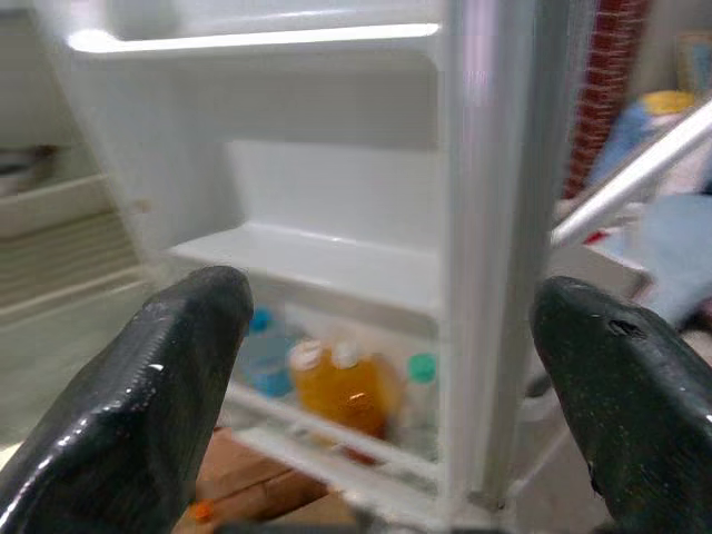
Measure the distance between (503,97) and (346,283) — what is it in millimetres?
206

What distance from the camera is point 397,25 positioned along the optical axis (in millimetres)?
274

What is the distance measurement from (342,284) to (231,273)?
0.315m

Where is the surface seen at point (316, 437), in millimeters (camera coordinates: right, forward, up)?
(-58, 606, -230)

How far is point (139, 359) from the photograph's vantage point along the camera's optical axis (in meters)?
0.062

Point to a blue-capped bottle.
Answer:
(265, 354)

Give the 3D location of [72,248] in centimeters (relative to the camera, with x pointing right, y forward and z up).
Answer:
(-50.0, 77.4, 3.4)

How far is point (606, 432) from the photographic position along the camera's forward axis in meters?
0.074

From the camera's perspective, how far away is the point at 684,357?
6.4 centimetres

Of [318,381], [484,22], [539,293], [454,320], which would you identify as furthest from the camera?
[318,381]

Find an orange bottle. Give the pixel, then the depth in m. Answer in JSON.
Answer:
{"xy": [345, 389], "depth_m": 0.545}

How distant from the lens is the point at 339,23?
0.294m

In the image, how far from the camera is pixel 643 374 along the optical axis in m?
0.065

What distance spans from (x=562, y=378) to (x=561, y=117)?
21.6cm

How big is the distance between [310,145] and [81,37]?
0.765 ft

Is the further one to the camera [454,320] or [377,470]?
[377,470]

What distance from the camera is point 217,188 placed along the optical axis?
0.489m

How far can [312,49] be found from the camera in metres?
0.318

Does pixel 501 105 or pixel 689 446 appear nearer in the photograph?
pixel 689 446
